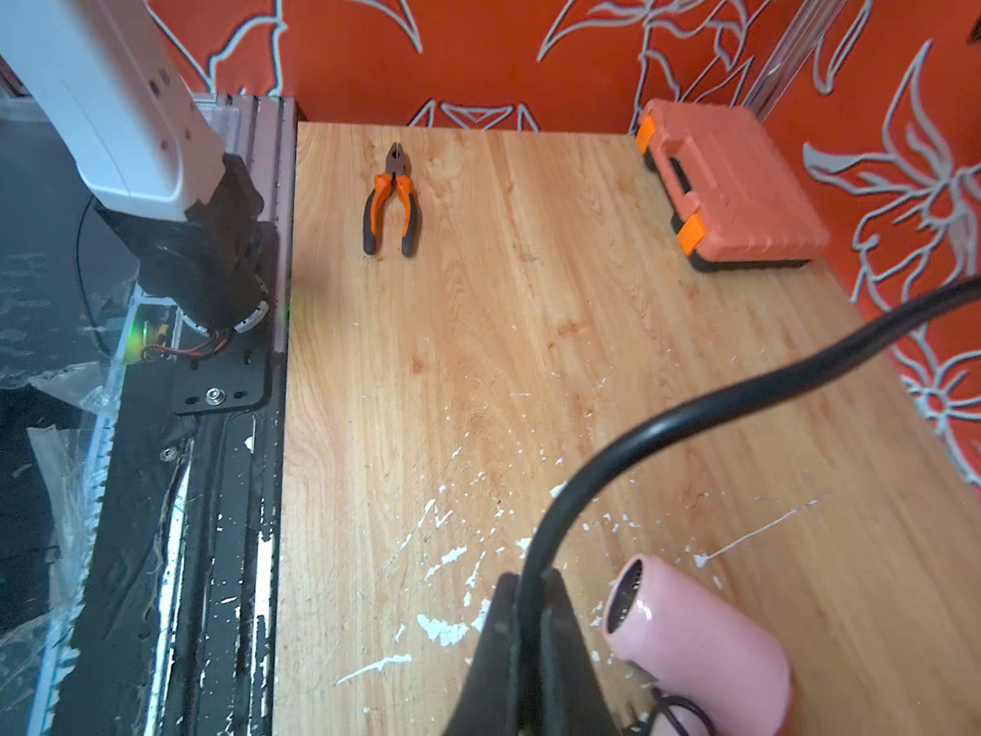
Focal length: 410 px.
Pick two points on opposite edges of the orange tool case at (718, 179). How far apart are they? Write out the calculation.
Actual span: about 27.1 cm
Endpoints: (674, 102), (769, 265)
Span in pixels = sqrt((769 - 674)^2 + (265 - 102)^2) = 189 px
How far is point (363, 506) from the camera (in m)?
0.340
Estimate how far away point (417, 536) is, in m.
0.338
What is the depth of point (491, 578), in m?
0.334
